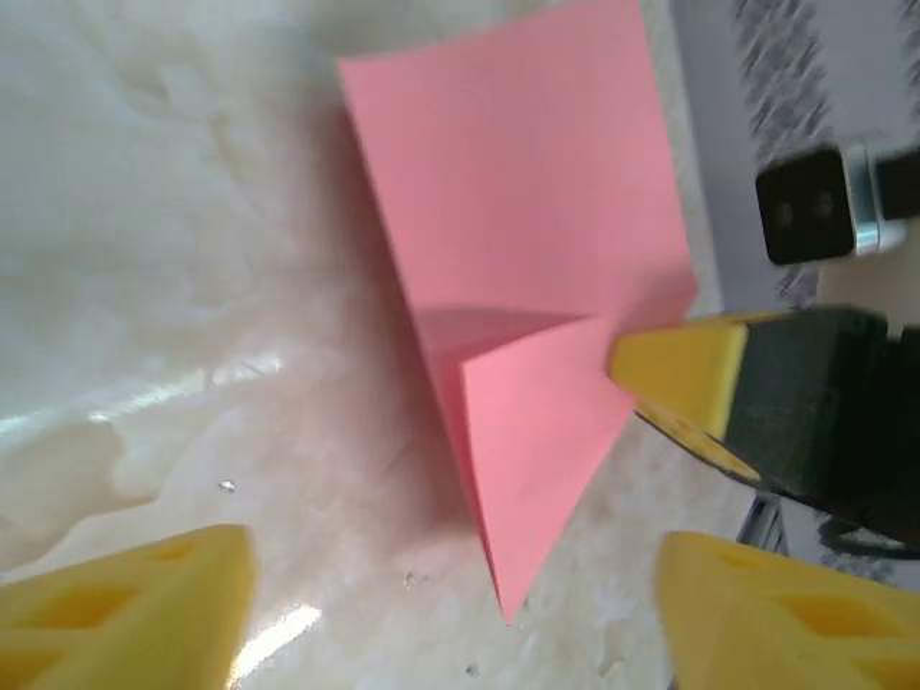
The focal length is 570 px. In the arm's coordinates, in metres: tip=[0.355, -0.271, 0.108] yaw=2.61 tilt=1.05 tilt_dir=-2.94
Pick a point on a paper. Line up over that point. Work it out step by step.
Paper: at (515, 140)
Where the gripper would land: (179, 512)
Gap right in the picture ≈ 0.058 m
Gap up in the picture ≈ 0.108 m
Picture right, in the arm's axes = (cos(yaw), sin(yaw)) = (cos(2.61), sin(2.61)) = (-0.862, 0.507)
Picture up, in the arm's axes = (-sin(yaw), cos(yaw)) = (-0.507, -0.862)
Move = gap right * picture right + gap up * picture up = 0.058 * (-0.862, 0.507) + 0.108 * (-0.507, -0.862) = (-0.105, -0.064) m
New position = tip + move = (0.355, -0.271) + (-0.105, -0.064) = (0.250, -0.335) m
Length of the move = sqrt((-0.105)^2 + (-0.064)^2) = 0.123 m
Already lined up (within 0.02 m)? 0.123 >= 0.02, so no
